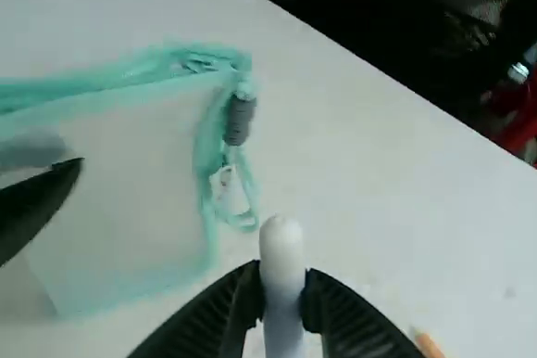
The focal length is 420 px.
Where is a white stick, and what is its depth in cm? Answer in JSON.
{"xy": [280, 246], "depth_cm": 12.2}
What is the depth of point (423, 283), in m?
0.402
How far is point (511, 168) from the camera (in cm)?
48.4
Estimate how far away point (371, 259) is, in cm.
39.7
